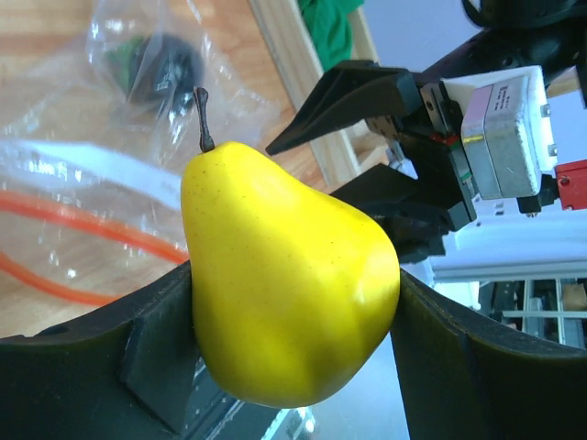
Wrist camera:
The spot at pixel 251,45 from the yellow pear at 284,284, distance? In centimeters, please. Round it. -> 42 cm
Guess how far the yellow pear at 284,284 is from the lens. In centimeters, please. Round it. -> 10 cm
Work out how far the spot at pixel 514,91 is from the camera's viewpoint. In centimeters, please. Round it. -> 15 cm
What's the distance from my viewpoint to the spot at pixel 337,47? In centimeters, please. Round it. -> 58 cm
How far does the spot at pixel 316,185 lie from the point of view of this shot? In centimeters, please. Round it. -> 52 cm
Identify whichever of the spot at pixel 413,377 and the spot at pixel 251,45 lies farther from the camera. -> the spot at pixel 251,45
